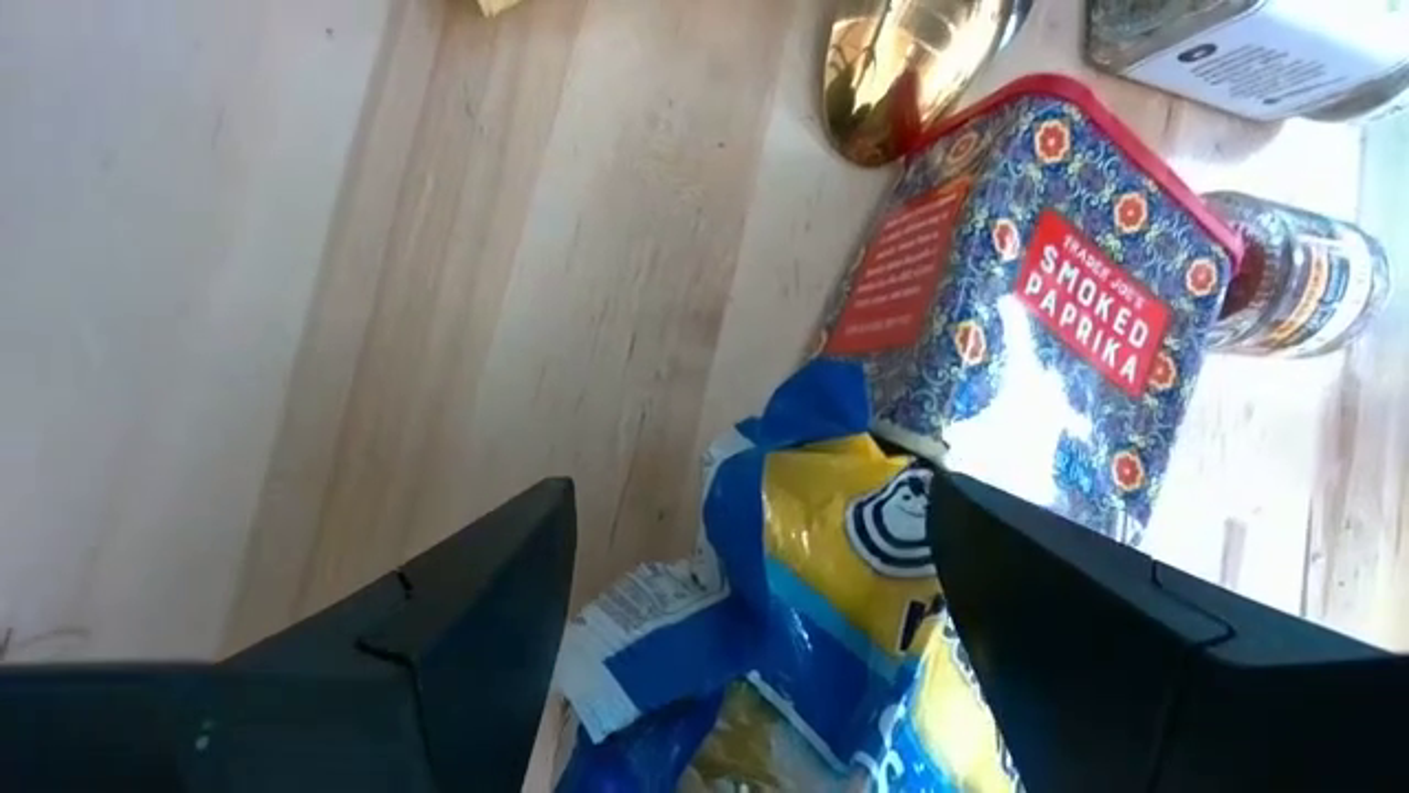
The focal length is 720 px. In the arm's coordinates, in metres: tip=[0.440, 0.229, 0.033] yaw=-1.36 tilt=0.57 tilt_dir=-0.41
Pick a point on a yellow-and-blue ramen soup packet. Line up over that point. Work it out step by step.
Yellow-and-blue ramen soup packet: pixel (848, 553)
Spot straight below the gripper: (771, 514)
Error right in the image ≈ 0.010 m
Error up in the image ≈ -0.006 m
Image right, in the arm's axes = (cos(yaw), sin(yaw)) = (cos(-1.36), sin(-1.36)) = (0.209, -0.978)
Image up, in the arm's axes = (-sin(yaw), cos(yaw)) = (0.978, 0.209)
Move = error right × image right + error up × image up = 0.010 × (0.209, -0.978) + (-0.006) × (0.978, 0.209) = (-0.004, -0.011) m
New position = tip + move = (0.440, 0.229) + (-0.004, -0.011) = (0.436, 0.218) m
Length of the move = √((-0.004)² + (-0.011)²) = 0.012 m
Lined up before moving (within 0.02 m)? 0.012 < 0.02, so yes
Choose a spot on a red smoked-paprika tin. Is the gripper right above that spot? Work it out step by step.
Red smoked-paprika tin: pixel (1035, 289)
Spot straight below the gripper: (771, 514)
Error right in the image ≈ 0.051 m
Error up in the image ≈ 0.039 m
Image right, in the arm's axes = (cos(yaw), sin(yaw)) = (cos(-1.36), sin(-1.36)) = (0.209, -0.978)
Image up, in the arm's axes = (-sin(yaw), cos(yaw)) = (0.978, 0.209)
Move = error right × image right + error up × image up = 0.051 × (0.209, -0.978) + 0.039 × (0.978, 0.209) = (0.049, -0.042) m
New position = tip + move = (0.440, 0.229) + (0.049, -0.042) = (0.489, 0.187) m
Length of the move = √(0.049² + (-0.042)²) = 0.065 m
Lined up (within 0.02 m)? 0.065 ≥ 0.02, so no
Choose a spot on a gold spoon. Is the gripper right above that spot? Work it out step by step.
Gold spoon: pixel (903, 56)
Spot straight below the gripper: (771, 514)
Error right in the image ≈ 0.047 m
Error up in the image ≈ 0.098 m
Image right, in the arm's axes = (cos(yaw), sin(yaw)) = (cos(-1.36), sin(-1.36)) = (0.209, -0.978)
Image up, in the arm's axes = (-sin(yaw), cos(yaw)) = (0.978, 0.209)
Move = error right × image right + error up × image up = 0.047 × (0.209, -0.978) + 0.098 × (0.978, 0.209) = (0.106, -0.025) m
New position = tip + move = (0.440, 0.229) + (0.106, -0.025) = (0.546, 0.204) m
Length of the move = √(0.106² + (-0.025)²) = 0.109 m
Lined up (within 0.02 m)? 0.109 ≥ 0.02, so no
